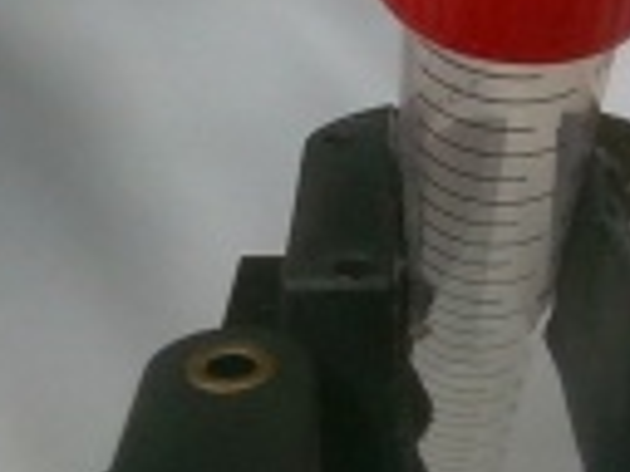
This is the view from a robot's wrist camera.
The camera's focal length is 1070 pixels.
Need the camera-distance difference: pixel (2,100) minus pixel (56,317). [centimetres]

roughly 3.5 cm

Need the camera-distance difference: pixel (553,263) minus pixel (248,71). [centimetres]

roughly -17.9 cm

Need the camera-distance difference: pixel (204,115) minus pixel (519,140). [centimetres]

roughly 19.1 cm

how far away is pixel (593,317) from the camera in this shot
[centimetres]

roughly 8.7 cm

